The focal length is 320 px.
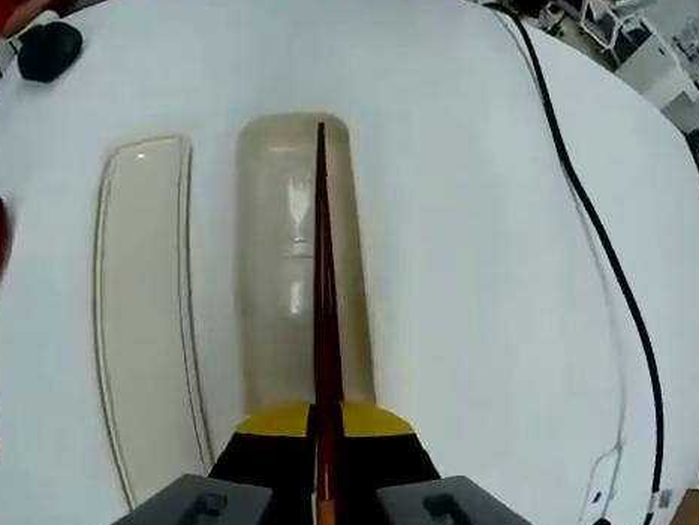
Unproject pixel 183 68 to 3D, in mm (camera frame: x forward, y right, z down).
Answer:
(163, -108, -133)

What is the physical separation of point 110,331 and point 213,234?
0.073 metres

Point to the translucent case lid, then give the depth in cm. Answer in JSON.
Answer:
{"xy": [145, 317], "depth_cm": 12.5}

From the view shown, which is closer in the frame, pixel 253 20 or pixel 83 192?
pixel 83 192

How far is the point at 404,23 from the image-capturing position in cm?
20.7

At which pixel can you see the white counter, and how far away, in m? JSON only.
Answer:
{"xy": [466, 213], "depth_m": 0.167}

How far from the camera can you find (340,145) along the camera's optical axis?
16.4 centimetres

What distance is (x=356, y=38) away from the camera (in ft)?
0.629

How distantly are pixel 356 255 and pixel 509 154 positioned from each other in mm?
131

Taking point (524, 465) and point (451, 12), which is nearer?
point (524, 465)

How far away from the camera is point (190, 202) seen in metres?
0.142

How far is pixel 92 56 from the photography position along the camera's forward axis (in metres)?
0.155

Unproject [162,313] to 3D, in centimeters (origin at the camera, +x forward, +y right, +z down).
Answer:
(12.7, -8.6, 2.4)

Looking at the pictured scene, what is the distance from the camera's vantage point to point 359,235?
0.153 m

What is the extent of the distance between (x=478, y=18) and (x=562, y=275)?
26.6 cm

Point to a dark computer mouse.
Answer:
[50, 48]

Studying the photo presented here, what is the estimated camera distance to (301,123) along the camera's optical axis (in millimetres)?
164

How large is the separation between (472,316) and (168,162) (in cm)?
18.0

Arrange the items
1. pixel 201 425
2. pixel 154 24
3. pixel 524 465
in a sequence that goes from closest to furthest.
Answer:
pixel 201 425 < pixel 524 465 < pixel 154 24

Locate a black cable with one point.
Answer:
(611, 256)

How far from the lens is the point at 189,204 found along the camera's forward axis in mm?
142
